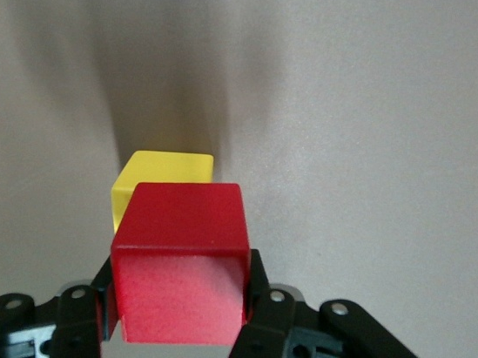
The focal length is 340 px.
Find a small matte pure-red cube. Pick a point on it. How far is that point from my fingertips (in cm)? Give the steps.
Where the fingertips would meet: at (185, 280), depth ≈ 16.4 cm
Small matte pure-red cube: at (179, 264), depth ≈ 11.9 cm
Ahead = object depth - fingertip depth = 11.9 - 16.4 = -4.5 cm
Right of the fingertips ≈ 0.1 cm
Down from the fingertips ≈ -2.3 cm
Straight-line distance = sqrt(ahead^2 + right^2 + down^2) = sqrt((-4.5)^2 + 0.1^2 + (-2.3)^2) = 5.1 cm
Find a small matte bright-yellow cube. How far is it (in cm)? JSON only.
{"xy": [162, 174], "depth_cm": 18.1}
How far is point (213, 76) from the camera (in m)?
0.19
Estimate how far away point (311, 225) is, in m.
0.23
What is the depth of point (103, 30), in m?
0.19
